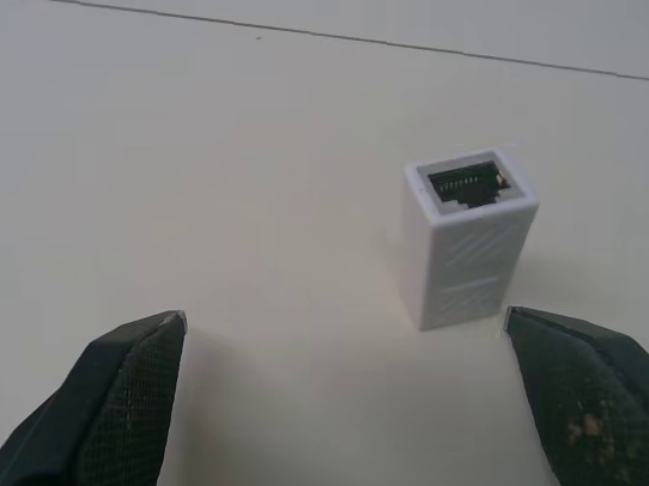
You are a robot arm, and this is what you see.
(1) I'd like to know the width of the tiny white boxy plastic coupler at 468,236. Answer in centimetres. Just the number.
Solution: 2.3
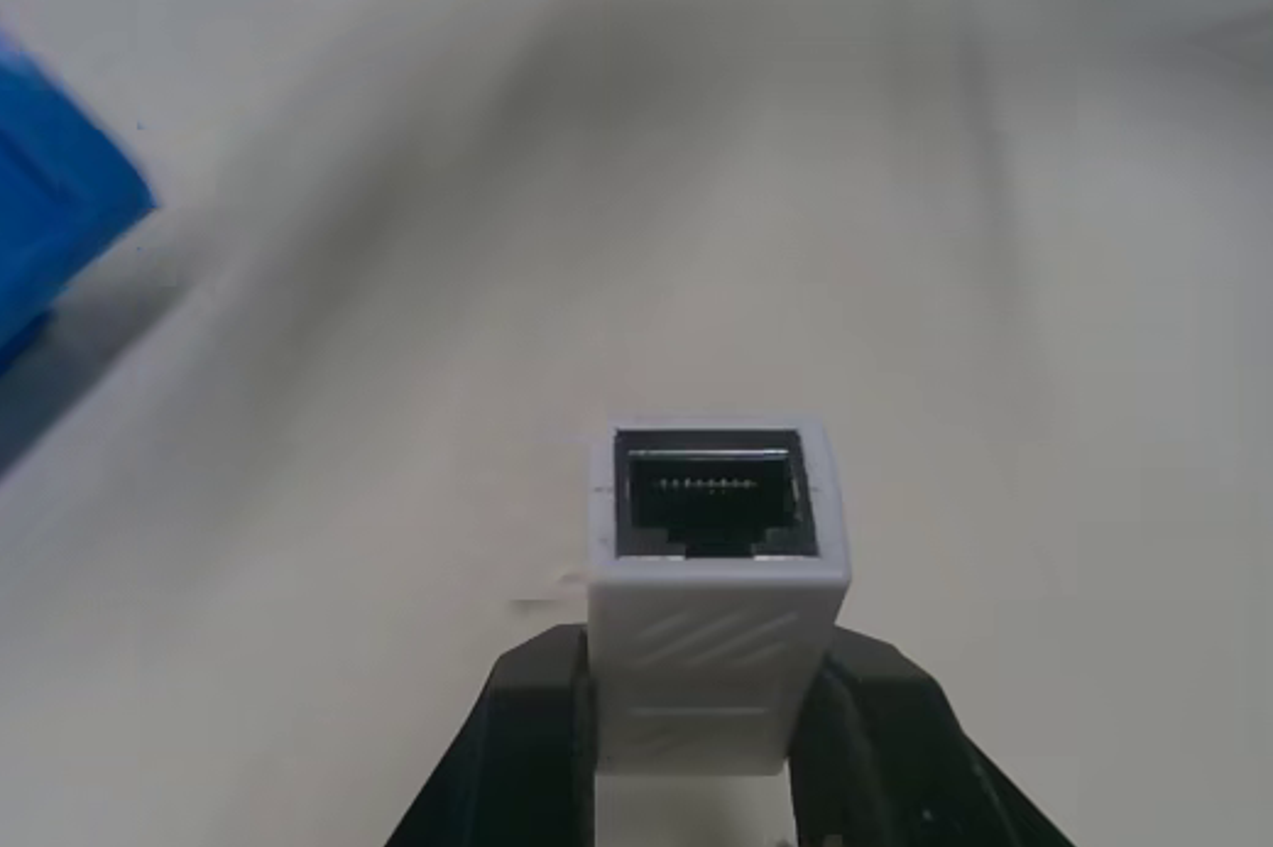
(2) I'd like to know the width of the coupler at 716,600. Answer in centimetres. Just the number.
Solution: 2.0
